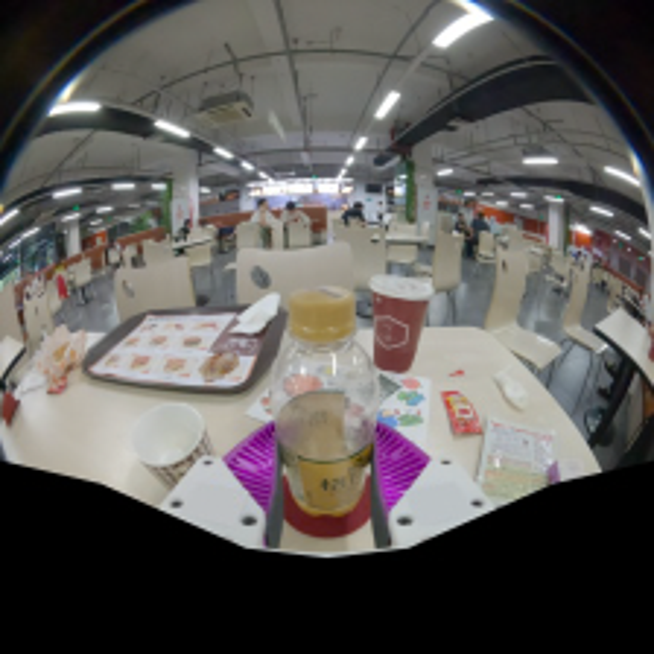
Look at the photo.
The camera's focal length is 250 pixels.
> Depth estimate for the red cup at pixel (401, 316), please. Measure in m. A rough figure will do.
about 0.32 meters
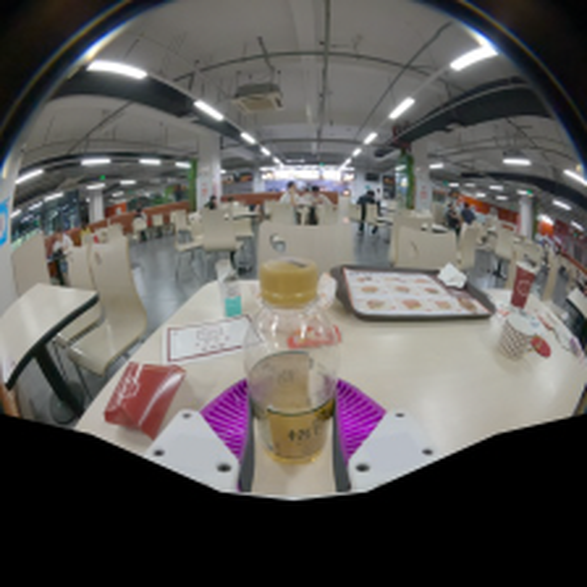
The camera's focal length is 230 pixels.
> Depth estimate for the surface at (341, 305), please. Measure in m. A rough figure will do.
about 0.47 meters
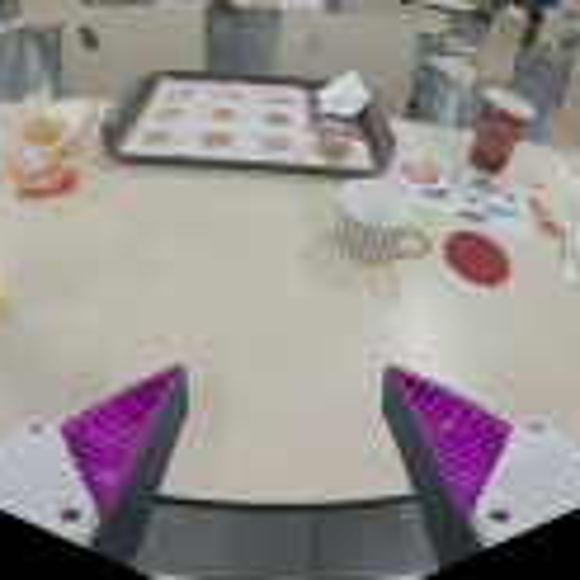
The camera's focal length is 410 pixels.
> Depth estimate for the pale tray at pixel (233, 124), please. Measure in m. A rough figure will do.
about 0.58 meters
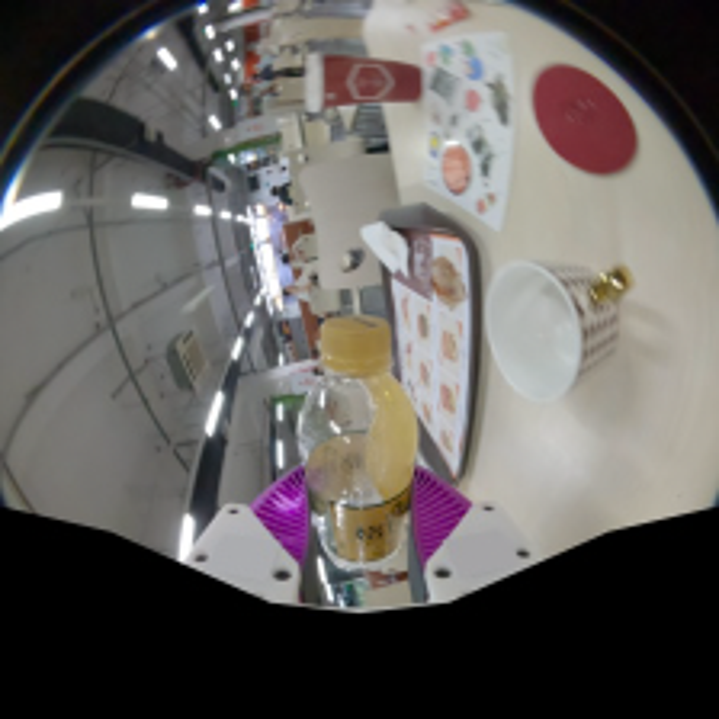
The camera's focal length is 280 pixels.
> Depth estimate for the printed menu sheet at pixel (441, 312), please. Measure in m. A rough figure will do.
about 0.35 meters
